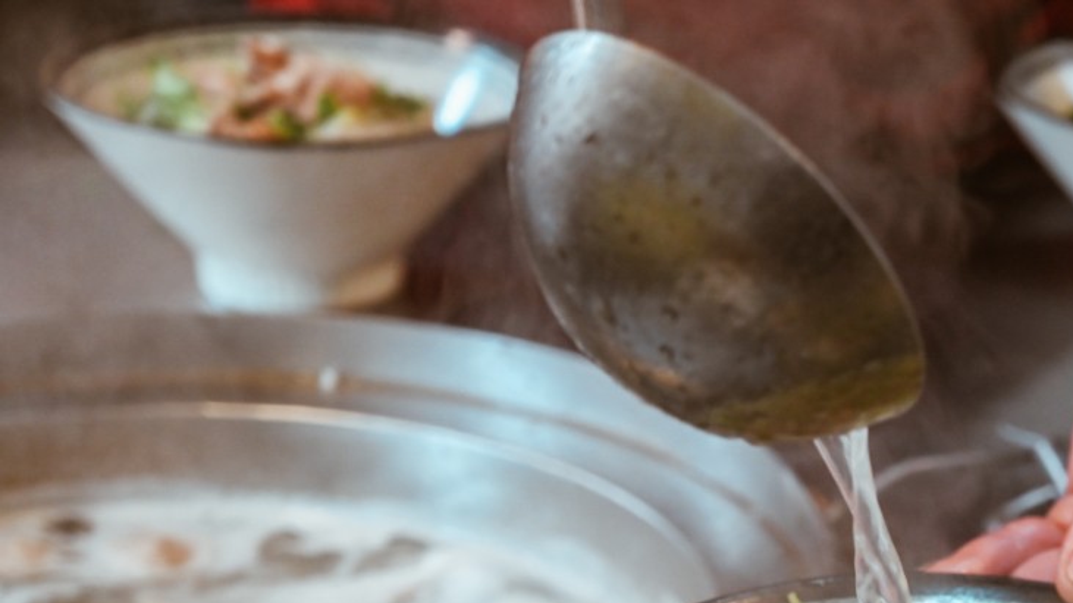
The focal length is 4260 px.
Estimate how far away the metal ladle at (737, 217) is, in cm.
113.0
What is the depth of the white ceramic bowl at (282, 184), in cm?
166.1
